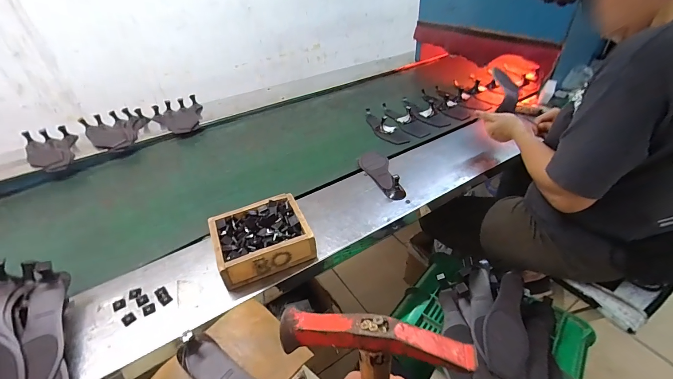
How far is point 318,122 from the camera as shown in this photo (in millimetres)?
1129

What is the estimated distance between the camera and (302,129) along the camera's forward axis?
1087 millimetres

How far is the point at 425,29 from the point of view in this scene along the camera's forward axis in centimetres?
152.3

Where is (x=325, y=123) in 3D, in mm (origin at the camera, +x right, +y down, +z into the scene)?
(-40, -231, 1119)

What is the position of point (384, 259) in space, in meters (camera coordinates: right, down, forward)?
(0.263, 0.385, 1.754)

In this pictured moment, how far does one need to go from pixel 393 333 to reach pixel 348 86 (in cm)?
134.7

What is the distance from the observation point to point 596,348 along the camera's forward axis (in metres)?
1.25

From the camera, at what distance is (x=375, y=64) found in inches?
62.54

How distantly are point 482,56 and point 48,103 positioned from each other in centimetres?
212.5

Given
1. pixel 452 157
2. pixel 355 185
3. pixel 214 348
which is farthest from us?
pixel 452 157

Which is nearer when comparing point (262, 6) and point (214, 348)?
point (214, 348)

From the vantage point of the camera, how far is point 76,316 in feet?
1.86

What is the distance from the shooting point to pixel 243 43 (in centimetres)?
200.5

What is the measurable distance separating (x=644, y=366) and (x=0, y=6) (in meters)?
3.05

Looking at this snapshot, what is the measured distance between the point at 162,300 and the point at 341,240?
35.1cm

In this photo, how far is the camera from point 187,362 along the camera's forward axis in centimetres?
45.3

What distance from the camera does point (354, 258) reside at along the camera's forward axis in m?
1.74

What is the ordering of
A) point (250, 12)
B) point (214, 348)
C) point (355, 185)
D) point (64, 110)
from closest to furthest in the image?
point (214, 348) < point (355, 185) < point (64, 110) < point (250, 12)

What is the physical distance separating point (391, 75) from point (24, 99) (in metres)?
1.79

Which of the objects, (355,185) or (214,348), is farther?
(355,185)

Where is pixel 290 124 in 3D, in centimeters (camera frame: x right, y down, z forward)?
(-16.0, -22.7, 111.2)

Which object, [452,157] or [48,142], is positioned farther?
[48,142]

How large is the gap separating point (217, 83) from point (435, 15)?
1.33 meters
